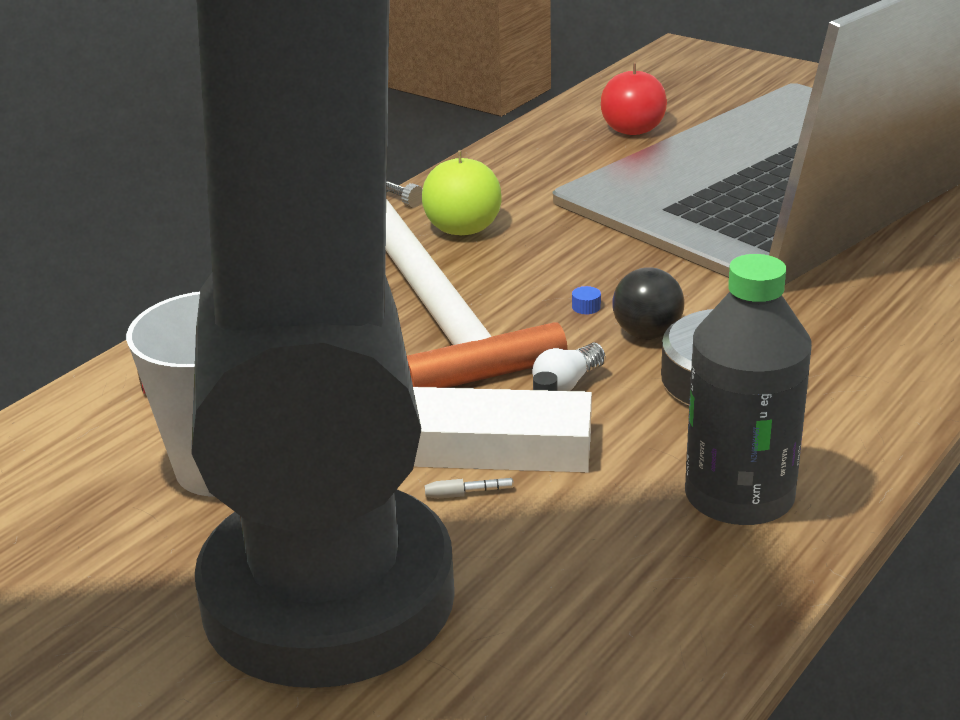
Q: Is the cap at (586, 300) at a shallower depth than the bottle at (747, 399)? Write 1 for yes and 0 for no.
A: 0
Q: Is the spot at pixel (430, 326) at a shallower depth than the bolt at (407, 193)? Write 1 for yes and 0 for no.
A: 1
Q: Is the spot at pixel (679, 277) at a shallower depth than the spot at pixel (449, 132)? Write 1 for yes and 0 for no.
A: 1
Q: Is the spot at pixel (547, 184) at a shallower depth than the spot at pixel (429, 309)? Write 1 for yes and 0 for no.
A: 0
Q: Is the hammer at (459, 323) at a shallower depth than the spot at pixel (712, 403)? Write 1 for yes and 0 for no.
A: 0
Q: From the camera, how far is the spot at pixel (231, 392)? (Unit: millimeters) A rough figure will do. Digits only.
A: 621
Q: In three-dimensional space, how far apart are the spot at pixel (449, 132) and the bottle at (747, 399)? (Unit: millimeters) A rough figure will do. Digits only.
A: 2287
